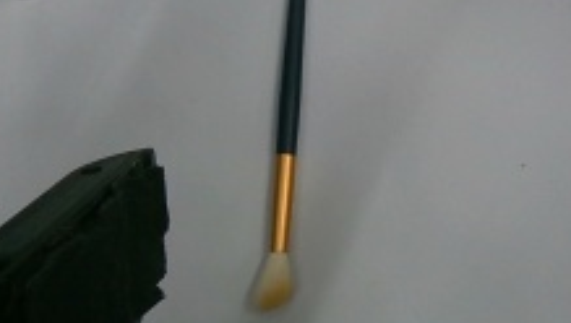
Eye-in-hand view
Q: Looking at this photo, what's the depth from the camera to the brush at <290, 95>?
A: In this image, the depth of the brush at <290, 95> is roughly 22 centimetres.
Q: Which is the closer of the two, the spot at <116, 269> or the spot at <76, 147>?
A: Between the spot at <76, 147> and the spot at <116, 269>, the nearer to the camera turns out to be the spot at <116, 269>.
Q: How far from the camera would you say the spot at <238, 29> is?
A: From the look of it, the spot at <238, 29> is 22 centimetres from the camera.
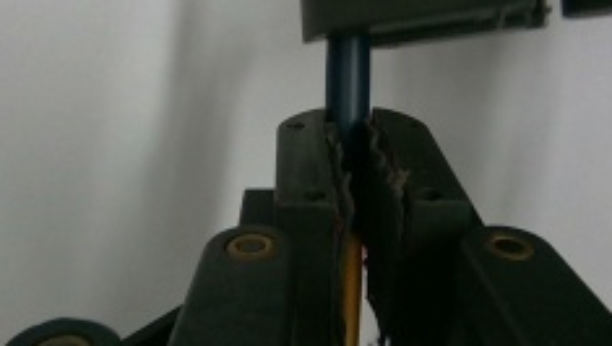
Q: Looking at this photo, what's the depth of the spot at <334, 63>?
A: In this image, the depth of the spot at <334, 63> is roughly 9 centimetres.
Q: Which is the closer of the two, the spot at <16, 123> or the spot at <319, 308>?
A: Between the spot at <319, 308> and the spot at <16, 123>, the nearer to the camera turns out to be the spot at <319, 308>.
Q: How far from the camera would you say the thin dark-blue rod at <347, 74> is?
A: From the look of it, the thin dark-blue rod at <347, 74> is 9 centimetres from the camera.
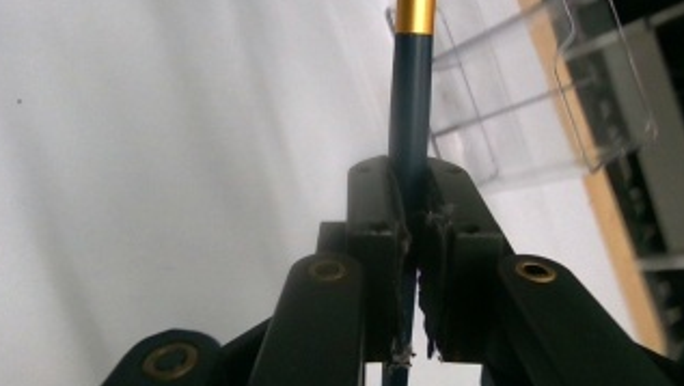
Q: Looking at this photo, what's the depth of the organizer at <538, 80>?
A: In this image, the depth of the organizer at <538, 80> is roughly 23 centimetres.
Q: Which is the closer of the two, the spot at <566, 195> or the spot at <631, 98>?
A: Between the spot at <631, 98> and the spot at <566, 195>, the nearer to the camera turns out to be the spot at <631, 98>.
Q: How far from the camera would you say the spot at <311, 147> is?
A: From the look of it, the spot at <311, 147> is 23 centimetres from the camera.
